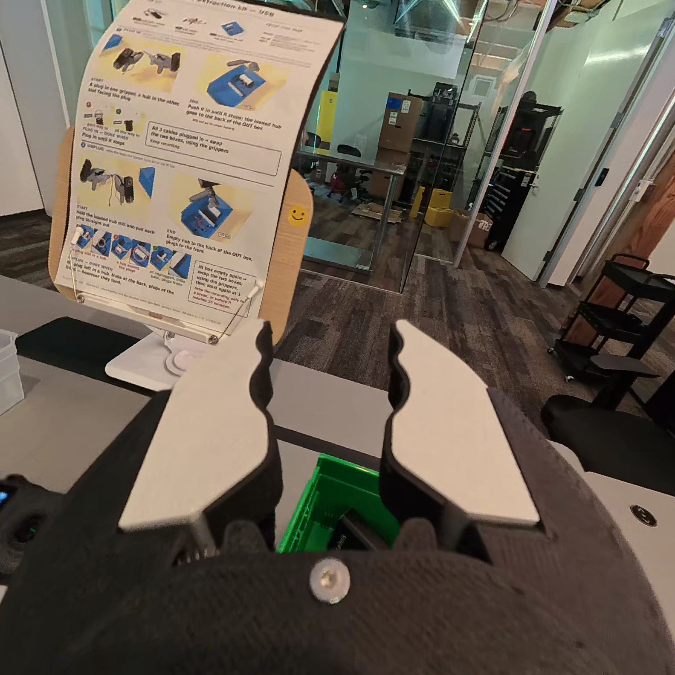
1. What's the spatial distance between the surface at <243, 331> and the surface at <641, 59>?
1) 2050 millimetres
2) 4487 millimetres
2
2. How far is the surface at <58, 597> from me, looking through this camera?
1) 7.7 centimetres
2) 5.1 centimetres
2
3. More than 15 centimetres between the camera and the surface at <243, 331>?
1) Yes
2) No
2
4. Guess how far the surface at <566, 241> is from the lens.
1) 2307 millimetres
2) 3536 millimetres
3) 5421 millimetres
2
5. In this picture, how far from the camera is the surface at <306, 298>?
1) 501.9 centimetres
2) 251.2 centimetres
2
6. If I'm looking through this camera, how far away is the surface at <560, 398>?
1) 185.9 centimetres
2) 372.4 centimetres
1
